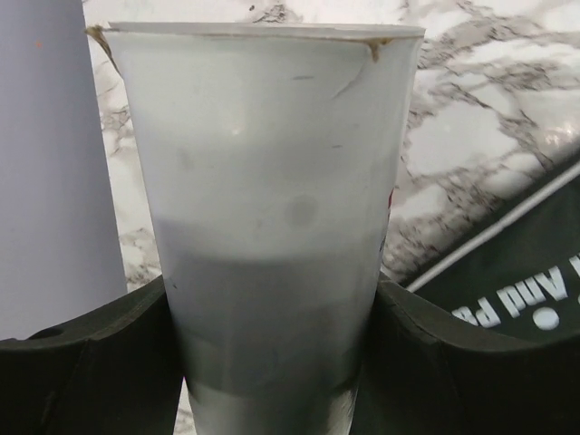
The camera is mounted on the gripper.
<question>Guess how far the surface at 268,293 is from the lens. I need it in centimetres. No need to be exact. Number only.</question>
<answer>8</answer>
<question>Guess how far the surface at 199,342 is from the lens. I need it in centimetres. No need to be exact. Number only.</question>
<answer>9</answer>
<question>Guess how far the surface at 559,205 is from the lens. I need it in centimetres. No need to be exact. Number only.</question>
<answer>18</answer>
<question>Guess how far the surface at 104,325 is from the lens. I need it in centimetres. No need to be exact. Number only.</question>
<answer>8</answer>
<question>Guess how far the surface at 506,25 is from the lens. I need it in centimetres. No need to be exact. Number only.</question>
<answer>19</answer>
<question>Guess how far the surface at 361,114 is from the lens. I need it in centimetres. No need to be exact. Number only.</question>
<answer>6</answer>
